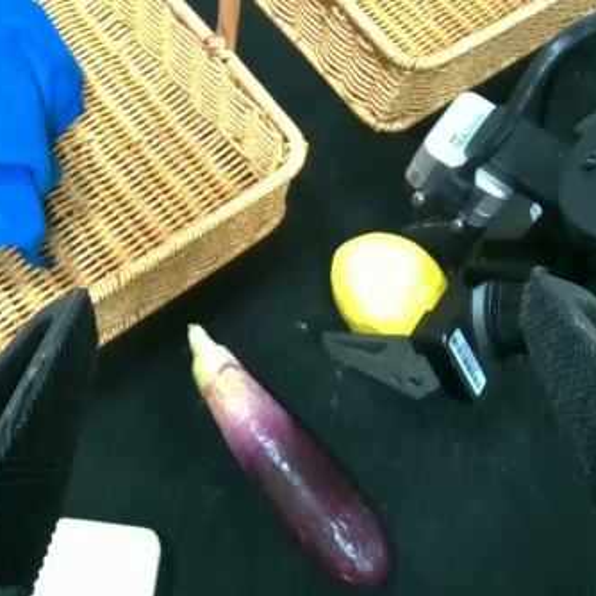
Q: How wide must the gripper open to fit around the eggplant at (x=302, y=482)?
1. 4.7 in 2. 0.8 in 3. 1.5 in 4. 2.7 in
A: 3.
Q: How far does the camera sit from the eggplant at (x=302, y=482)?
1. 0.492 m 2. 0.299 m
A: 2.
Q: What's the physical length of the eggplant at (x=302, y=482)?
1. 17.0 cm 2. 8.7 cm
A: 1.
